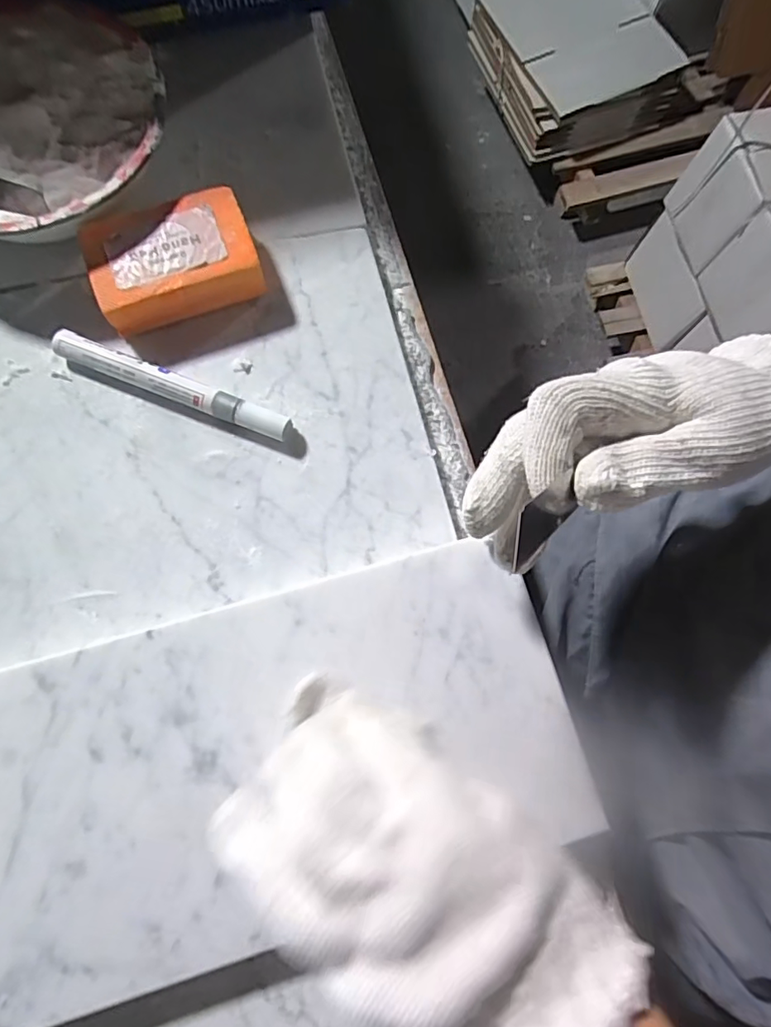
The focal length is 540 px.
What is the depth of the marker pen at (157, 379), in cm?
31.3
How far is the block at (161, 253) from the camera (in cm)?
32.3
